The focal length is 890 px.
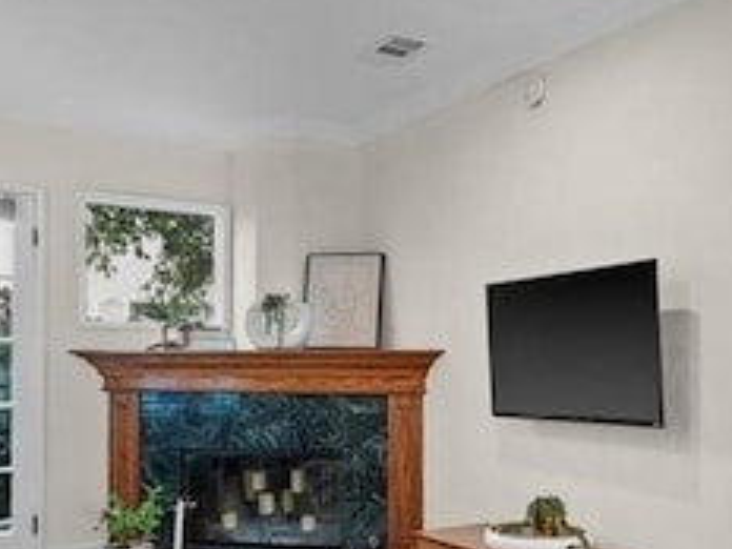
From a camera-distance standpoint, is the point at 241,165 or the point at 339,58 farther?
the point at 241,165

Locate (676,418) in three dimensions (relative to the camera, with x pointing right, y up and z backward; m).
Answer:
(1.12, -0.52, -3.05)

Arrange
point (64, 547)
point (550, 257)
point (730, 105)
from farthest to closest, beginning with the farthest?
1. point (64, 547)
2. point (550, 257)
3. point (730, 105)

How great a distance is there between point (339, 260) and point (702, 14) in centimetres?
256

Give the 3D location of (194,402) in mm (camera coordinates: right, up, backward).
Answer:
(-914, -715, -4893)

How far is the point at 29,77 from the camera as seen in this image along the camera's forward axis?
15.1 feet

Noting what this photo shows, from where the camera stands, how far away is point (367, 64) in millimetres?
4252

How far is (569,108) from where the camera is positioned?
366cm

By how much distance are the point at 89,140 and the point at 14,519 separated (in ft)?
6.94

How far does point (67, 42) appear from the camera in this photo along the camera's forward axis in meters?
4.11

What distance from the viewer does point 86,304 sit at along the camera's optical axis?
16.8 ft

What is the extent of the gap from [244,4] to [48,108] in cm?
186

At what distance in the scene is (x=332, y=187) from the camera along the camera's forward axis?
17.4 ft

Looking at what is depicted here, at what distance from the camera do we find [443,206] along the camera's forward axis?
4.48 metres

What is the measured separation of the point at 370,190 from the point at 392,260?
50 centimetres

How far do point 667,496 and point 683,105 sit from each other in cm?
140

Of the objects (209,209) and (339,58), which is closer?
(339,58)

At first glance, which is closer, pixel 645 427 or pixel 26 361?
pixel 645 427

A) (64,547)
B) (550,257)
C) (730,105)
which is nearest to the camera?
(730,105)

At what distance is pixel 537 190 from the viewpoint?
150 inches

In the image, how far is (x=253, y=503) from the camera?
195 inches

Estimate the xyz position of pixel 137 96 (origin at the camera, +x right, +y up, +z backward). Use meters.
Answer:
(-1.14, 0.88, -4.81)

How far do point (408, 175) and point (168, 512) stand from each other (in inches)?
89.0
